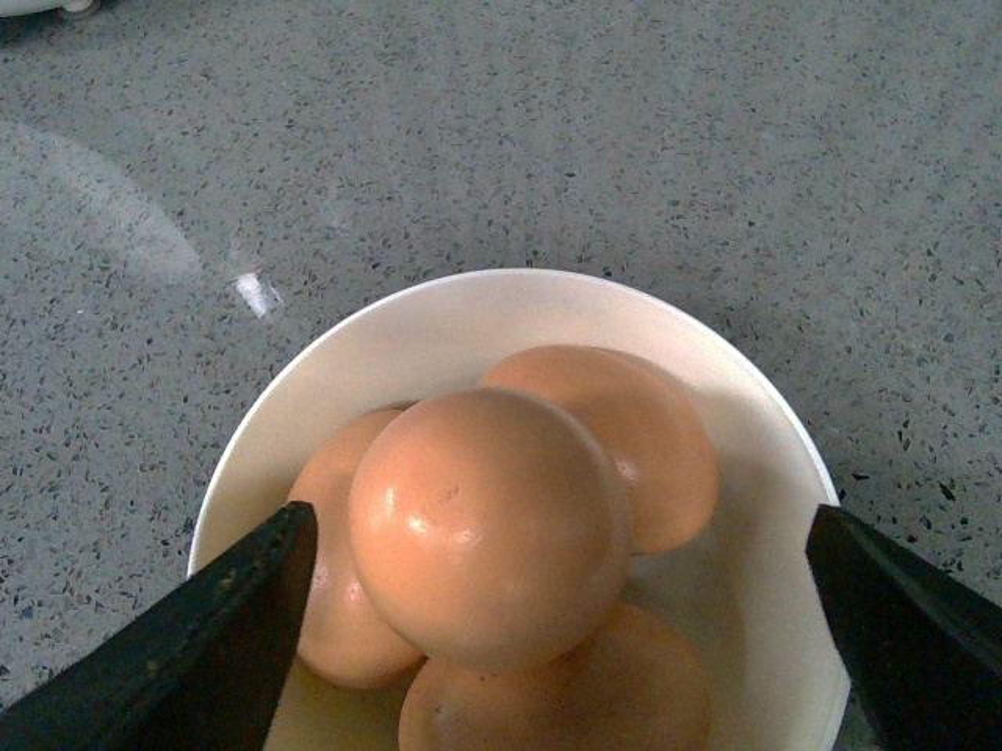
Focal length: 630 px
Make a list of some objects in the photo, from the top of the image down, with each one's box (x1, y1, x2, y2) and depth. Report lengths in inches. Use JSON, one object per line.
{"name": "white bowl", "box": [189, 269, 849, 751], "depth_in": 4.4}
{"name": "brown egg", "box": [481, 346, 719, 552], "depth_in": 4.9}
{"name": "brown egg", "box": [351, 388, 629, 670], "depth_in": 3.1}
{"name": "brown egg", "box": [288, 410, 421, 688], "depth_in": 4.5}
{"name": "brown egg", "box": [399, 604, 711, 751], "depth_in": 4.1}

